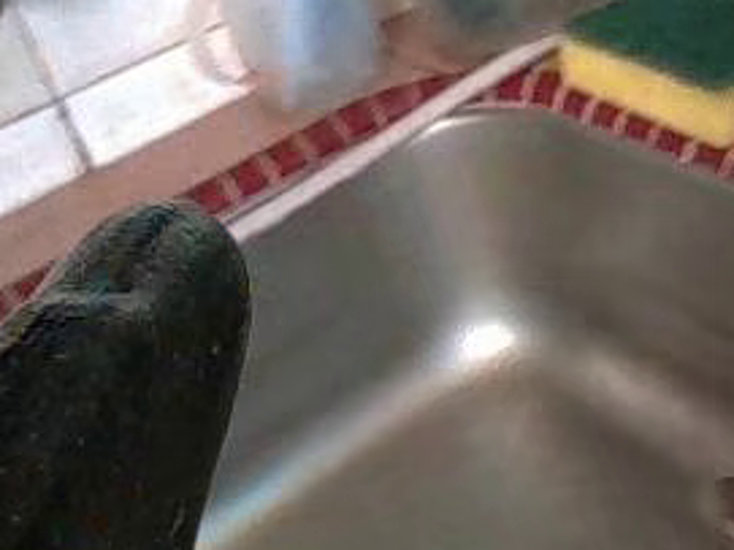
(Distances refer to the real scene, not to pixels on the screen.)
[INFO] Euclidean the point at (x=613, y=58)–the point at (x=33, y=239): 25.1 cm.
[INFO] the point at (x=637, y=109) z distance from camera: 41.8 cm.
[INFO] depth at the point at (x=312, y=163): 47.6 cm.
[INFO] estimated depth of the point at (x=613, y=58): 42.0 cm.
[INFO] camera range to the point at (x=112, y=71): 50.7 cm.
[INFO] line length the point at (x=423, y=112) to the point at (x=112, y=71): 14.5 cm.
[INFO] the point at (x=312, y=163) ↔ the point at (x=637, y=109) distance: 14.2 cm.
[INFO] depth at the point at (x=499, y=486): 49.9 cm.
